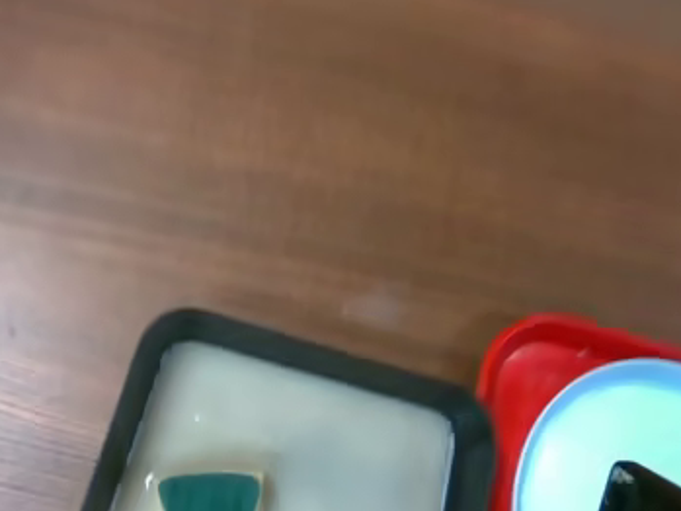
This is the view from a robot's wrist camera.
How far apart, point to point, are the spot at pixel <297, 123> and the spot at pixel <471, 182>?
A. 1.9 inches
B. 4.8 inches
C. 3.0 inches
B.

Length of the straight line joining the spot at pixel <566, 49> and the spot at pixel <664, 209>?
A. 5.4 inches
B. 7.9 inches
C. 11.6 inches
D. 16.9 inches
A.

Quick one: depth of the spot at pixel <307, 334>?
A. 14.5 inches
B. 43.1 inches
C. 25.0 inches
A.

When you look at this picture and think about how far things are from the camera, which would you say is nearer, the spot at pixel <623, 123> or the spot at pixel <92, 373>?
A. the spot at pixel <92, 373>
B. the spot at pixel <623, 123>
A.

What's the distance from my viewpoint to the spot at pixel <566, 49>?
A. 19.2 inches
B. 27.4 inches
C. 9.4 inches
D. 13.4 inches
A.

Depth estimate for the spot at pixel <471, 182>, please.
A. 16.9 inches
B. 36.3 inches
A.

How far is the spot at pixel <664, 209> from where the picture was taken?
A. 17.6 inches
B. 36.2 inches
A.

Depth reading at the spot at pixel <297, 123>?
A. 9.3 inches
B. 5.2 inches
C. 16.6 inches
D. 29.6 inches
C.

